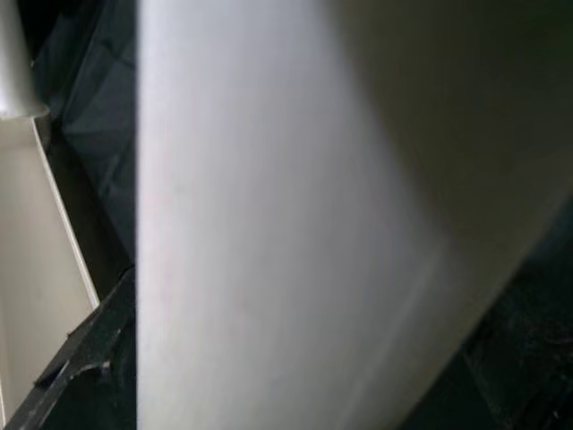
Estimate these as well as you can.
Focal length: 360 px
Q1. Tell me the distance from the viewpoint to pixel (499, 319). Reply in plain English.
A1. It's about 7.4 cm away.

Q2. how far away is pixel (515, 391) from the camera in this shot
Reply in plain English.
A2. Depth: 6.9 cm.

Q3. Tell me if pixel (499, 328) is beyond 3.2 cm from the camera. Return a boolean.
A3. True

Q4. So how far away from us is pixel (117, 350) in this picture? Reply in plain English.
A4. Looks like 6.6 cm.

Q5. From this vantage point, how far off is pixel (121, 345)? Reply in plain English.
A5. Around 6.6 cm.

Q6. Estimate how far from the lens pixel (80, 346) is. Reply in plain English.
A6. Somewhere near 6.4 cm.

Q7. Estimate the real-world distance between pixel (121, 345) and pixel (544, 319). Reply in plain English.
A7. approx 7.8 cm

